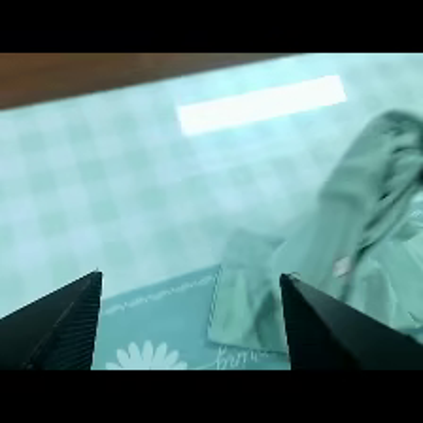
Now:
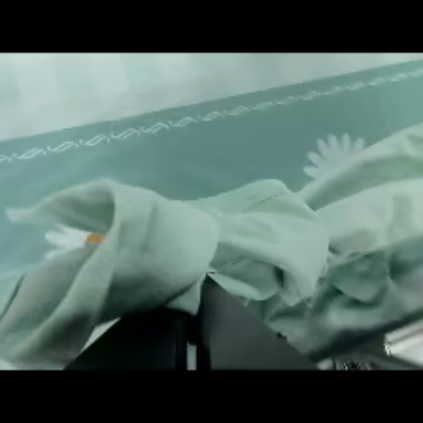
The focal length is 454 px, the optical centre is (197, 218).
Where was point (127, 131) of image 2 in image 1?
[162, 294]
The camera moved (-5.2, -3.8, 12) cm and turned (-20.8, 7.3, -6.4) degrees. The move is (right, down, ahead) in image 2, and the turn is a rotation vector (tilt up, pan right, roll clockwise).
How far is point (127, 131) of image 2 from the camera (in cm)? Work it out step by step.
In image 1: (162, 294)
Lens distortion: small
Without the rotation = (162, 294) rotated by (20.8, -7.3, 6.4) degrees = (103, 119)
Parallax in x = 103 - 127 = -24 px
Pixels from centre = 103 - 197 = -94 px
Depth = (focal length * move right - pixels from centre * move ahead) / parallax = (454 * (-5.2) - (-94) * 12) / (-24) = (-2360.8 - (-1128)) / (-24) = -1232.8 / (-24) = 51.4 cm
